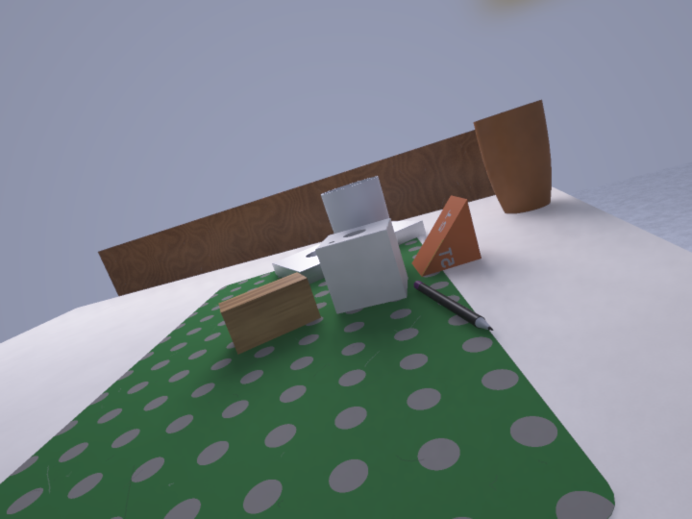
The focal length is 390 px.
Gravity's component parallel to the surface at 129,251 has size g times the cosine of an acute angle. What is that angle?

approx. 0 deg

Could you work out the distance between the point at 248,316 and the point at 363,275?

approx. 10.5 cm

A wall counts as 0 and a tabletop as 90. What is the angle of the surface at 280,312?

approx. 0 deg

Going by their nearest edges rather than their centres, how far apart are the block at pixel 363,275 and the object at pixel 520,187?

approx. 19.7 cm

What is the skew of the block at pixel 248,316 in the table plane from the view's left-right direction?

approx. 22 deg

